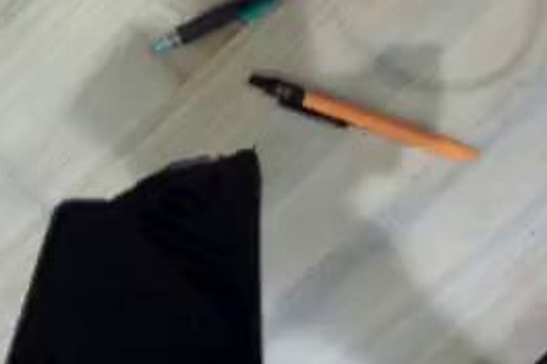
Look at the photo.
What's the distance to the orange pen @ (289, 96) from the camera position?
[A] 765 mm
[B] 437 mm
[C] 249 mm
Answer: B
